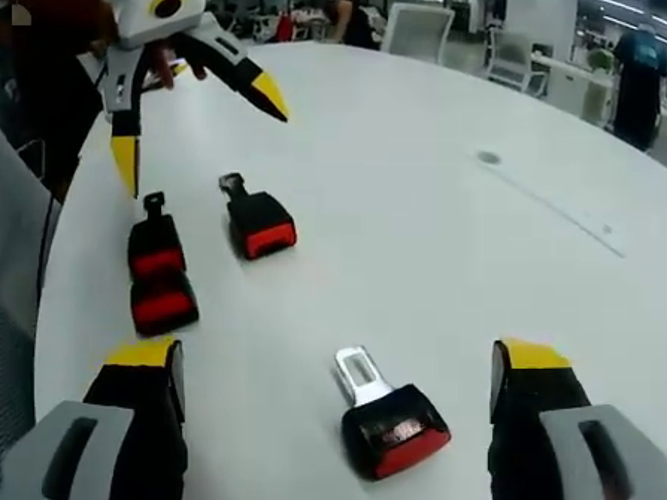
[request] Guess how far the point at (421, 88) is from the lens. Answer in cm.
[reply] 78.0 cm
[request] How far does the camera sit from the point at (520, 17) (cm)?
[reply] 335.4 cm
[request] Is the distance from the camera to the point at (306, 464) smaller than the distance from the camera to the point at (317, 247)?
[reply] yep
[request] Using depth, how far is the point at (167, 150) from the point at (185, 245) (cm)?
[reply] 27.4 cm
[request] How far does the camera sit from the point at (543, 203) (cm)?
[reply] 37.5 cm
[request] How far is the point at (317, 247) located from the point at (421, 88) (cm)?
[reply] 70.5 cm
